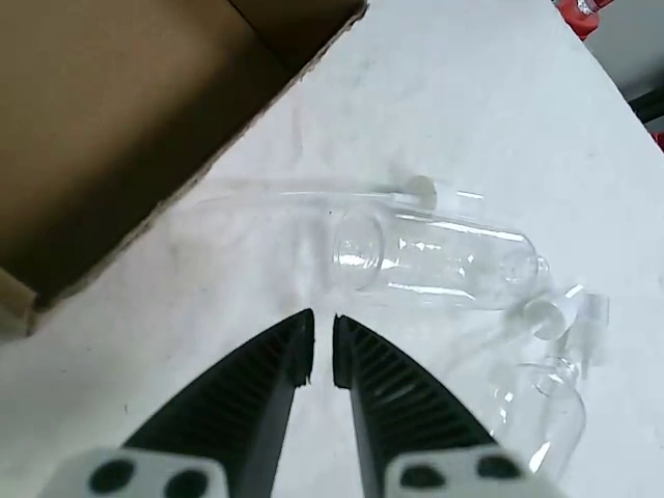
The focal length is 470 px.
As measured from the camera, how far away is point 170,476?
0.071 meters

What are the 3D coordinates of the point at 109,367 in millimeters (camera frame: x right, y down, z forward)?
(-72, 37, 146)

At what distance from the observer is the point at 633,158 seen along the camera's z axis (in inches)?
15.63

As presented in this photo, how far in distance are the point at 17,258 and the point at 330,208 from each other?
0.116m

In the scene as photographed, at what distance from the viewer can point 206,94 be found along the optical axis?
0.600 feet

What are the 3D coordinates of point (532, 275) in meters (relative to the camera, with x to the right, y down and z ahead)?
(0.113, 0.015, 0.276)

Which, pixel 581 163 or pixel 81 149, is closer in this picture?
pixel 81 149

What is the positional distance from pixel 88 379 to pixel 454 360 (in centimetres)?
15.7

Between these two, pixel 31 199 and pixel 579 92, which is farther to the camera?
pixel 579 92

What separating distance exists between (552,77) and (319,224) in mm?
254

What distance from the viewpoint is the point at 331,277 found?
0.651ft

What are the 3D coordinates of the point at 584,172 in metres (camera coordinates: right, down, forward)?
(0.178, -0.056, 0.344)

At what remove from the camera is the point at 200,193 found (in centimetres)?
17.5

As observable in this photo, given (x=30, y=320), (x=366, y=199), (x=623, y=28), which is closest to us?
(x=30, y=320)

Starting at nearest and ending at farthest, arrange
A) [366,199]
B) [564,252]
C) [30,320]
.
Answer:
[30,320] → [366,199] → [564,252]

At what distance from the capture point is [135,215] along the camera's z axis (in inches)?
6.20

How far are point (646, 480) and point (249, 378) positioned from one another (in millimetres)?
306

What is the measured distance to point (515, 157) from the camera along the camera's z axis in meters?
0.299

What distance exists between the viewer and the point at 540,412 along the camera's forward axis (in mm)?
249

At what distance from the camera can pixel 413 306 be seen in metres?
0.219

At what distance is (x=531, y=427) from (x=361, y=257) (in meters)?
0.130

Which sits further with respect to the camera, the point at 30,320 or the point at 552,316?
the point at 552,316

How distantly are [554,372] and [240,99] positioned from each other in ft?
0.718
